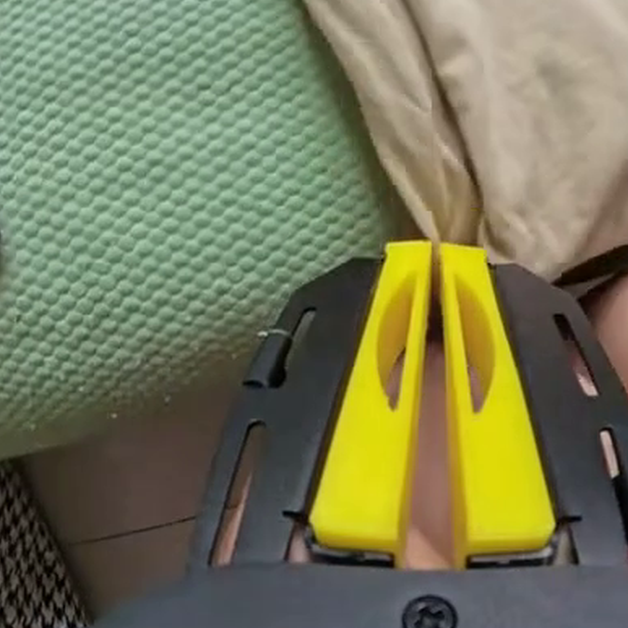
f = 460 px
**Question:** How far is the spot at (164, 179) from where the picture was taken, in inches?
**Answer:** The spot at (164, 179) sits about 7.6 inches away.

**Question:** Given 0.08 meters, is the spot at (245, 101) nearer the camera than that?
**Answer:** No.

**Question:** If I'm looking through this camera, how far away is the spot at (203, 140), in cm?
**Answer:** Close to 19.2 centimeters.

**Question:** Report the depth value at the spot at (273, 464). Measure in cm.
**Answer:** Looks like 7.7 centimeters.

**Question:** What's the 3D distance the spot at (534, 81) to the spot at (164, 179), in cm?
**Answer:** That's roughly 18.1 centimeters.

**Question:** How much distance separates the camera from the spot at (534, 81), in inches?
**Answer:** Roughly 7.4 inches.

